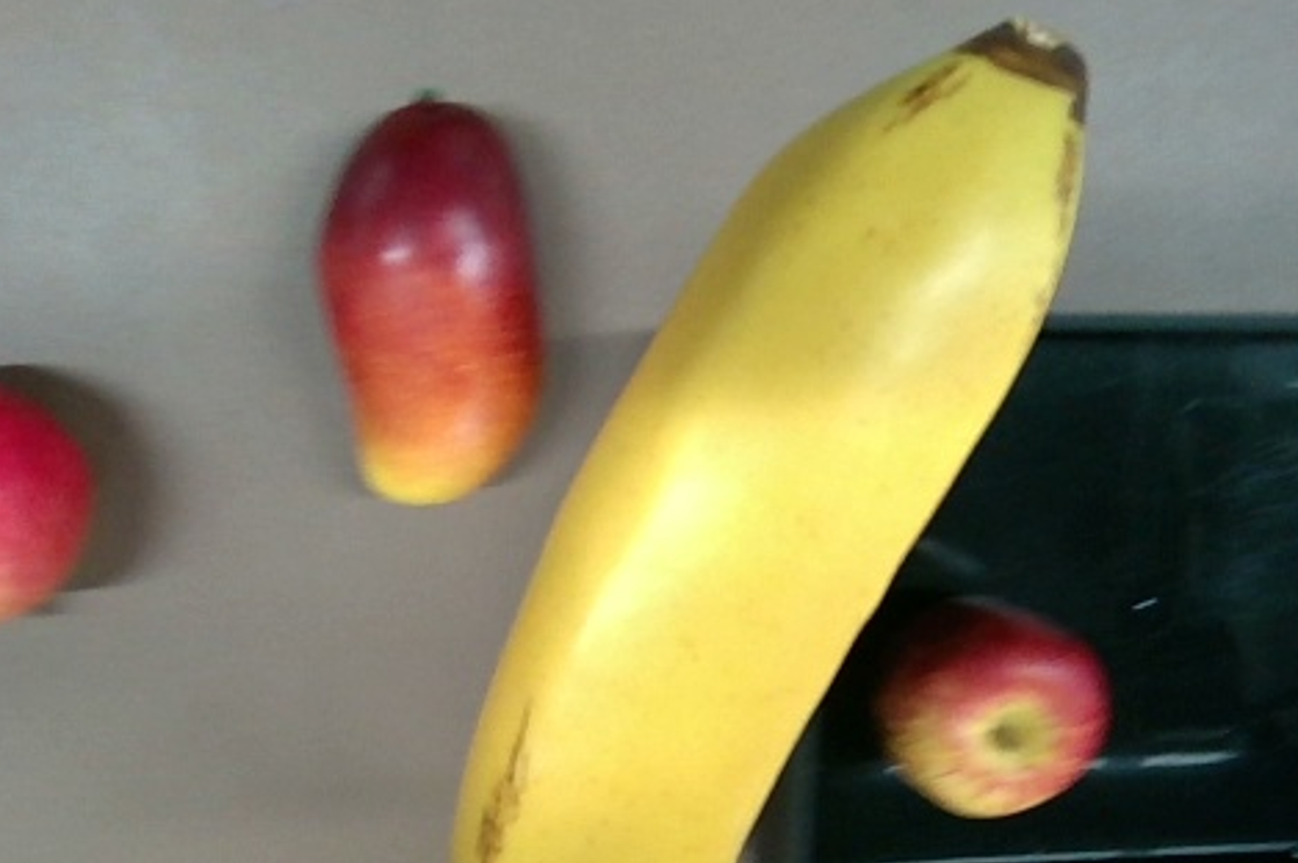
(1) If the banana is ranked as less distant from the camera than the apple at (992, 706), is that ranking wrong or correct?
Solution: Correct
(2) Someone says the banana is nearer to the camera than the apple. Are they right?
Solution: Yes
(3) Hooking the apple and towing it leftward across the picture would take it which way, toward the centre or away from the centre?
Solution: Toward the centre
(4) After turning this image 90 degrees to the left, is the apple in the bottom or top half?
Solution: Top
